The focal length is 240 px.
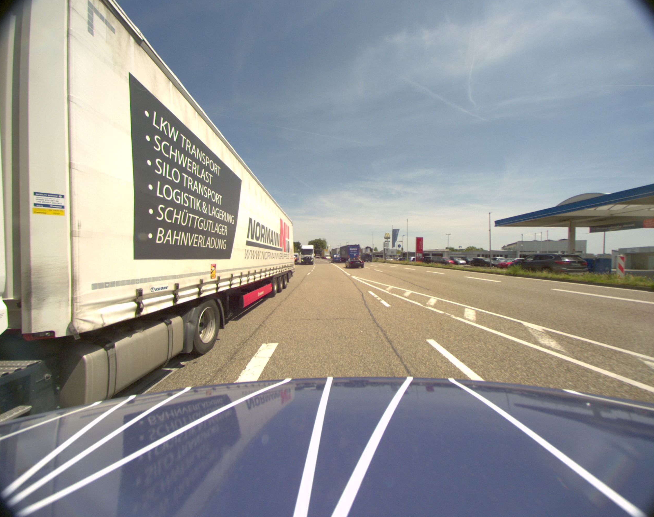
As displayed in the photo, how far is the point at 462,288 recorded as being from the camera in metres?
10.7

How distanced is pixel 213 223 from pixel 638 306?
35.6ft

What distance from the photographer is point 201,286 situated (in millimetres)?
3850

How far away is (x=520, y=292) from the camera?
8994 mm

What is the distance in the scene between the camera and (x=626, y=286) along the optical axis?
8854 millimetres

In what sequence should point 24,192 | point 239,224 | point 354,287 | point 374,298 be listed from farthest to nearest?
point 354,287, point 374,298, point 239,224, point 24,192

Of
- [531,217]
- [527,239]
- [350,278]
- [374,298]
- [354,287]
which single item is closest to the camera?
[374,298]

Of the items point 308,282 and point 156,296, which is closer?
point 156,296

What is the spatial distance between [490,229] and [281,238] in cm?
3509

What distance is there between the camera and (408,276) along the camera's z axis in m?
16.8

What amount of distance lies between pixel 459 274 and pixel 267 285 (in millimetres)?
13722

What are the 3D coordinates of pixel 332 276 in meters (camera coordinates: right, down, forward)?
(0.41, 1.38, 18.41)

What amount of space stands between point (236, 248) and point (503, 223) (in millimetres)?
29321

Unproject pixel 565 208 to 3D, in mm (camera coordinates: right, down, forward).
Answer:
(18759, -3961, 18369)

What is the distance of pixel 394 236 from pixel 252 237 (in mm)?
45545

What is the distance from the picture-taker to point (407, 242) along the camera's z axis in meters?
40.7

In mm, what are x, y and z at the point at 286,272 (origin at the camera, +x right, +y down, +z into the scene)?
(-2065, 711, 11803)

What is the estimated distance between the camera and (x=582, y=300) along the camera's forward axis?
715cm

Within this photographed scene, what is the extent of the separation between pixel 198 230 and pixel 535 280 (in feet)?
51.6

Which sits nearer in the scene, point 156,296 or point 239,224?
point 156,296

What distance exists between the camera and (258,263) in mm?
6882

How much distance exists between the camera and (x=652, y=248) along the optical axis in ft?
107

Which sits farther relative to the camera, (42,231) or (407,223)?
(407,223)
